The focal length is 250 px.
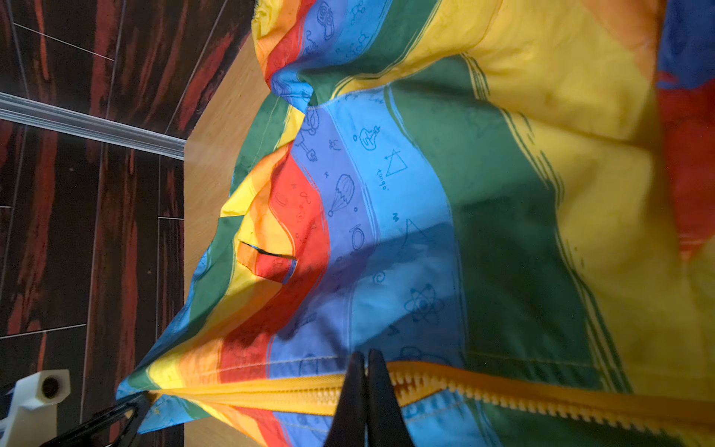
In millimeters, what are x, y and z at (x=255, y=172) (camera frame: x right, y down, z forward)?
(-122, -51, 281)

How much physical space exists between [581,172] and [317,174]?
16.4 centimetres

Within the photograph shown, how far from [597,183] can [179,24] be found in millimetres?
602

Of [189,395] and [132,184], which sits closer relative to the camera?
[189,395]

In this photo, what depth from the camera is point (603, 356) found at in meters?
0.085

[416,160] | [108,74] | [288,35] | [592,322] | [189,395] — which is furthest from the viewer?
[108,74]

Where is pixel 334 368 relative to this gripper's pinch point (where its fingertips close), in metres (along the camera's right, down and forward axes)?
(-0.013, 0.013, 0.020)

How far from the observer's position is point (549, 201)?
0.340 feet

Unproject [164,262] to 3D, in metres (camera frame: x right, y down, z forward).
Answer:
(-0.516, 0.101, 0.642)

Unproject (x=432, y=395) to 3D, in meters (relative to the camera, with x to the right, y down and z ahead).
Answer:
(0.025, 0.060, 0.092)

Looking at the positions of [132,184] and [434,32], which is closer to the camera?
[434,32]

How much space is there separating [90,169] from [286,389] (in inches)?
30.76

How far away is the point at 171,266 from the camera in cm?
65.0

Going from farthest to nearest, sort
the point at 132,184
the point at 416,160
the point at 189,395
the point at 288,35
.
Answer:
the point at 132,184
the point at 288,35
the point at 189,395
the point at 416,160

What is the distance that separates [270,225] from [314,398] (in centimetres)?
16.6

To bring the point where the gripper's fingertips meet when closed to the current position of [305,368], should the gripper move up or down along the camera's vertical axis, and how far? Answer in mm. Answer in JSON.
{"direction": "down", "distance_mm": 18}

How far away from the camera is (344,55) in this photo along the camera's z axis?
206mm

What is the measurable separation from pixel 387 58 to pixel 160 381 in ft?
1.016

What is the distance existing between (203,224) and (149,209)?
250 millimetres

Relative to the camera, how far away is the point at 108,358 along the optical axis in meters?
0.530

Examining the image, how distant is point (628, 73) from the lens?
0.097m

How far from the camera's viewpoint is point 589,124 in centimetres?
10.2

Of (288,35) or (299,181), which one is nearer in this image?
(299,181)

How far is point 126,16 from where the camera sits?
0.401 metres

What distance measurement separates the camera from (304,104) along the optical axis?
0.226 m

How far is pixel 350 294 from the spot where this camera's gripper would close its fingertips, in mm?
40

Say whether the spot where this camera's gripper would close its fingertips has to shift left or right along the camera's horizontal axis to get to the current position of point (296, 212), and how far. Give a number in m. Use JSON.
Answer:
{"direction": "left", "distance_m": 0.060}
